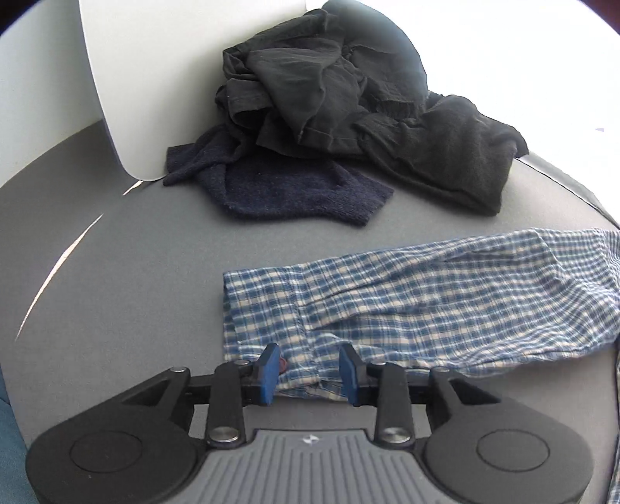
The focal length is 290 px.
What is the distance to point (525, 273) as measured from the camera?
230 mm

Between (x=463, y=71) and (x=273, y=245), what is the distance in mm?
534

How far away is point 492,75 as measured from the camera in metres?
0.365

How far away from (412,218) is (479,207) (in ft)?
0.296

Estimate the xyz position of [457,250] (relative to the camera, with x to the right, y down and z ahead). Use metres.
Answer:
(0.123, -0.027, 0.218)

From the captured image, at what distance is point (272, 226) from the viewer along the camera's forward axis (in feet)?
0.864

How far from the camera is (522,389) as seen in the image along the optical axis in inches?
6.35

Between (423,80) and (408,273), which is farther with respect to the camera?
(423,80)

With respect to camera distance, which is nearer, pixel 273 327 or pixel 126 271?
pixel 273 327

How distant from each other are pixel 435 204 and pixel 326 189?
0.124 metres

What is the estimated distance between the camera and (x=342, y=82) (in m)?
0.300

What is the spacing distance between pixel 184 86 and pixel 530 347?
0.459 metres

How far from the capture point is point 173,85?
275 mm

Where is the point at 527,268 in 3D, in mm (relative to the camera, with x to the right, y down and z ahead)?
(218, -15, 230)

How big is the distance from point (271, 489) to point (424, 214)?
291 mm

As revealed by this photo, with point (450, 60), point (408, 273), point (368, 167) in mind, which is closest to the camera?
point (408, 273)

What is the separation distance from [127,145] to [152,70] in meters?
0.101

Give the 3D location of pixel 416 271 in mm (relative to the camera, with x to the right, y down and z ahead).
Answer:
(82, -9, 213)

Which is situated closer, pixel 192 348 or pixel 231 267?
pixel 192 348

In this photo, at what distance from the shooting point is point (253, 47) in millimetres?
277

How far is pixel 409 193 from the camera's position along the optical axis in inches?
11.94

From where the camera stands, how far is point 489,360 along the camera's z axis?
0.163m

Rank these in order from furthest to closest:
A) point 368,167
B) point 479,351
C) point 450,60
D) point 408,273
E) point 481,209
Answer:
point 450,60 > point 368,167 > point 481,209 > point 408,273 > point 479,351
